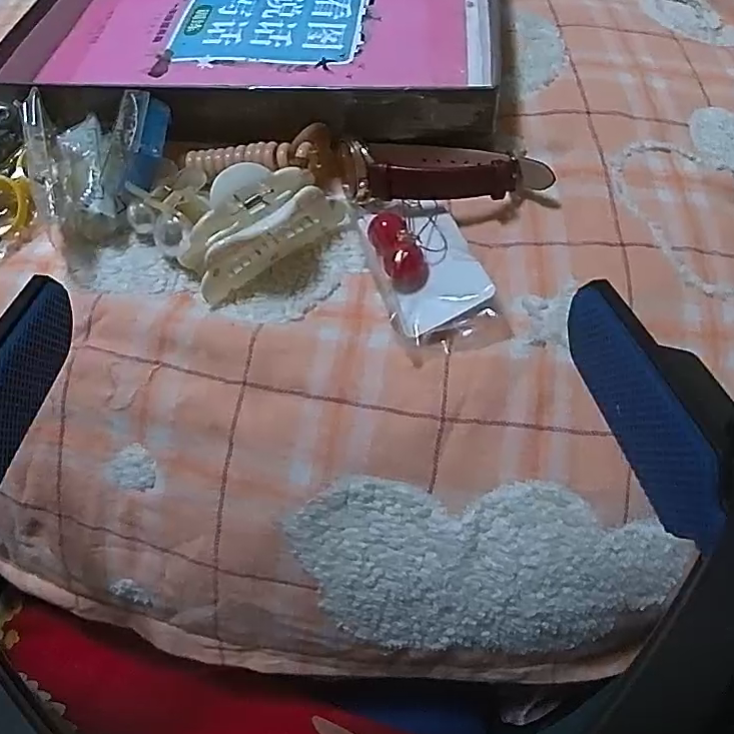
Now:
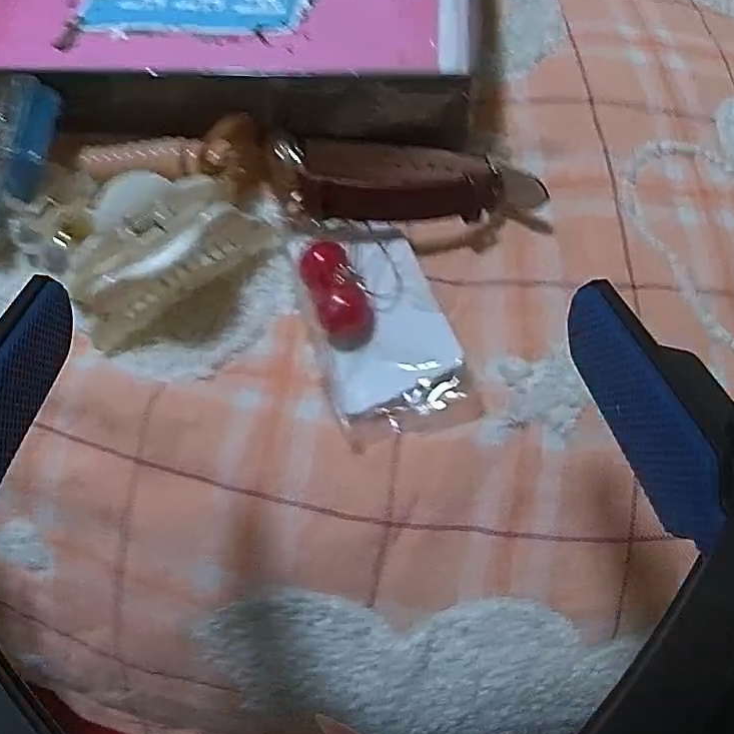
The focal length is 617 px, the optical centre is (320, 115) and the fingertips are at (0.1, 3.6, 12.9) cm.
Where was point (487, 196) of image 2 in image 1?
[509, 180]
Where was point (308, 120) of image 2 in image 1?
[371, 128]
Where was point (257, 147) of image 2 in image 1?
[332, 150]
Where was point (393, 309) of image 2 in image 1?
[442, 261]
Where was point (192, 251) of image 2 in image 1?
[284, 225]
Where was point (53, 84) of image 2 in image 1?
[162, 98]
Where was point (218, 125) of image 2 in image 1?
[301, 132]
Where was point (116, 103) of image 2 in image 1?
[211, 115]
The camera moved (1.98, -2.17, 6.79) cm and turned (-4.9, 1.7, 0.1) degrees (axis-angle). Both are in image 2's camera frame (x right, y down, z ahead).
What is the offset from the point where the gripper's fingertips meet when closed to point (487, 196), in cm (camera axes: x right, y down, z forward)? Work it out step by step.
Match in image 1: (509, 180)
Lens distortion: small
With the camera's turn undone = (509, 180) rotated by (4.9, -1.7, -0.1) degrees = (488, 126)
Parallax in y = 126 - 196 = -70 px
Pixels from centre = 126 - 115 = 11 px
Depth = (focal length × move down - pixels from centre × move ahead) / parallax = (617 × (-2.17) - 11 × 6.79) / (-70) = (-1338.89 - 74.69) / (-70) = -1413.58 / (-70) = 20.2 cm
Right of the camera ≈ 5.6 cm
Down from the camera ≈ 2.7 cm
From the fingertips = (right, down, depth) - fingertips = (5.6, 2.7, 20.2) - (0.1, 3.6, 12.9) = (5.5, -0.9, 7.3) cm
Between the fingers? no
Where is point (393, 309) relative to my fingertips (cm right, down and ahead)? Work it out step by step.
Match in image 1: (442, 261)
Lens distortion: small
With the camera's turn undone = (442, 261) rotated by (4.9, -1.7, -0.1) degrees = (421, 205)
Parallax in y = 205 - 309 = -104 px
Pixels from centre = 205 - 115 = 90 px
Depth = (focal length × move down - pixels from centre × move ahead) / parallax = (617 × (-2.17) - 90 × 6.79) / (-104) = (-1338.89 - 611.1) / (-104) = -1949.99 / (-104) = 18.7 cm
Right of the camera ≈ 2.3 cm
Down from the camera ≈ 6.1 cm
From the fingertips = (right, down, depth) - fingertips = (2.3, 6.1, 18.7) - (0.1, 3.6, 12.9) = (2.2, 2.5, 5.8) cm
Between the fingers? no
